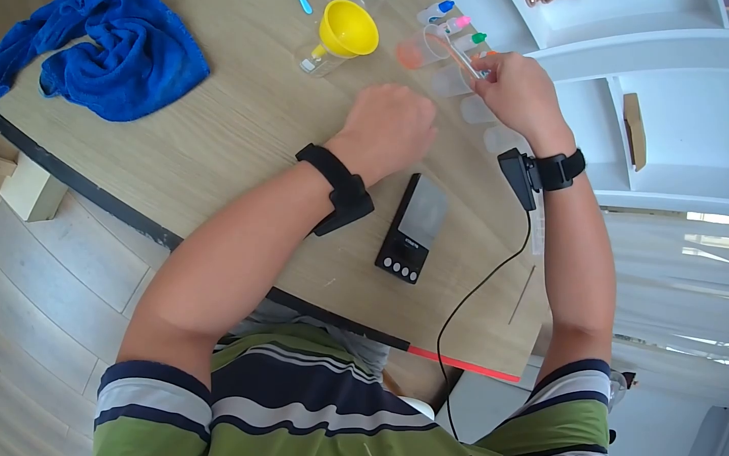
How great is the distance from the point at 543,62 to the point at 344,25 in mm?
1131

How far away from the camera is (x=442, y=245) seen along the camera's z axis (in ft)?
1.551

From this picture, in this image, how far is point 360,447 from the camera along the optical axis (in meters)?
0.224

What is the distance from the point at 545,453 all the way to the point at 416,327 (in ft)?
0.922

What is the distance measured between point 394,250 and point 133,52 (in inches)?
14.67

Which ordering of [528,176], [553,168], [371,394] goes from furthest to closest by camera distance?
1. [371,394]
2. [528,176]
3. [553,168]

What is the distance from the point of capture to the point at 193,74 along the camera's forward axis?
25.0 centimetres

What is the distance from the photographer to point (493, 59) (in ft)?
1.004

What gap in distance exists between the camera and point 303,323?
46.3 centimetres

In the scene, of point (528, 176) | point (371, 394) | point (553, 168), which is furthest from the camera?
point (371, 394)

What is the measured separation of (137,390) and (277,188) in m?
0.196

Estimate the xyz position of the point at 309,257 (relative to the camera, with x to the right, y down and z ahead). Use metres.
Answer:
(-0.062, 0.033, 0.345)

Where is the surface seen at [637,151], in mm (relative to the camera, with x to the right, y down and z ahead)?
(1106, -308, 874)

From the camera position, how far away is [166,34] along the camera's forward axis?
22.4 centimetres

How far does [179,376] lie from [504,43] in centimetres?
158.8

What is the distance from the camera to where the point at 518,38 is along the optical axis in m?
1.125

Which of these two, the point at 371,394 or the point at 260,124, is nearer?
the point at 260,124

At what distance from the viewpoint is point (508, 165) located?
31.4 cm

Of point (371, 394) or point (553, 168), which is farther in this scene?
point (371, 394)

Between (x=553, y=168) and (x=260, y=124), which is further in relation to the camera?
(x=260, y=124)

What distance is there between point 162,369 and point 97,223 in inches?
32.90

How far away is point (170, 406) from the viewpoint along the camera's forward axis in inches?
6.06

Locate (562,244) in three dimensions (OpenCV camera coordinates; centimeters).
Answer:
(21.9, 1.9, 29.6)
